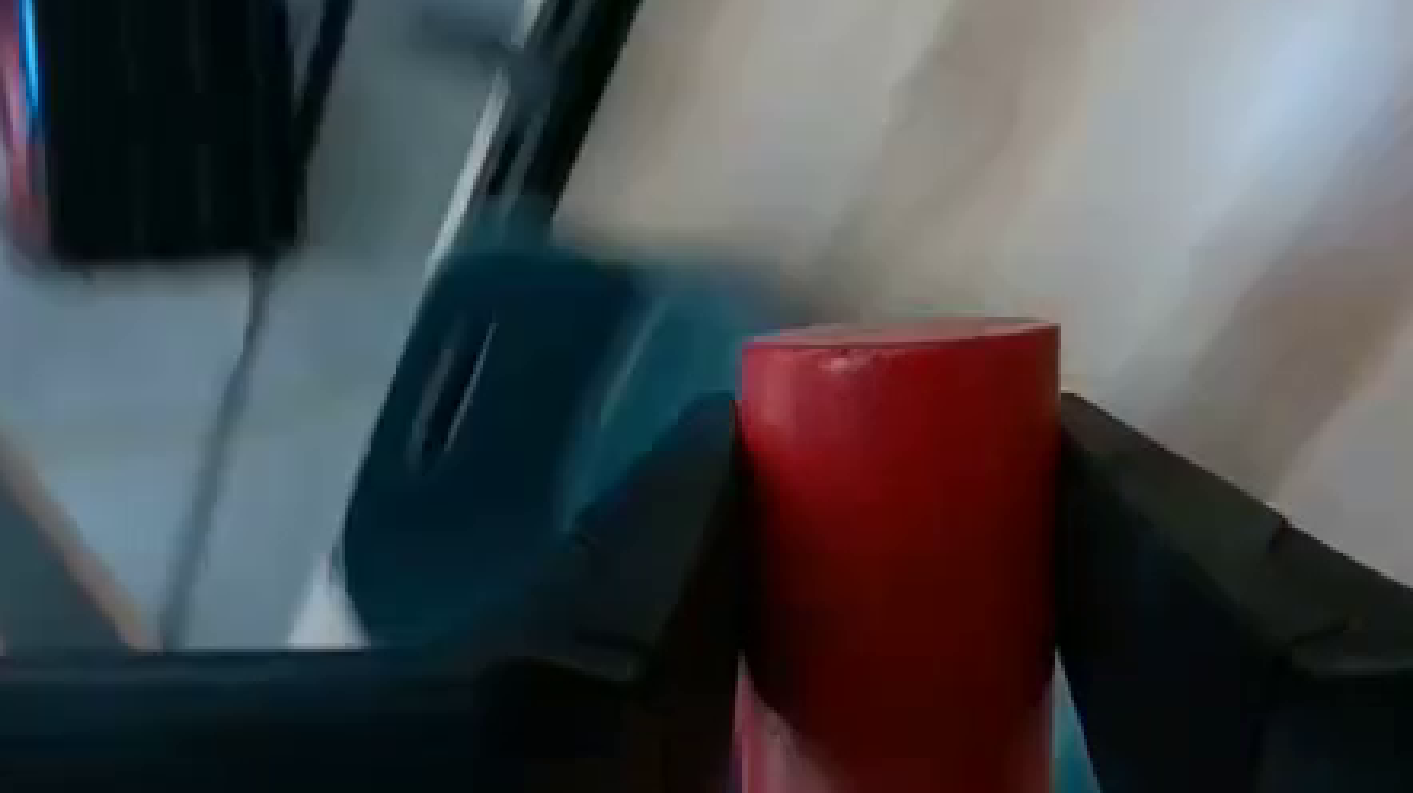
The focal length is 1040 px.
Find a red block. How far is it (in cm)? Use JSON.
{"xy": [899, 522], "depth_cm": 8.7}
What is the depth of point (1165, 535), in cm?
7.4
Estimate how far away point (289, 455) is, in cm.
186.6
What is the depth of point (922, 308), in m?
0.279
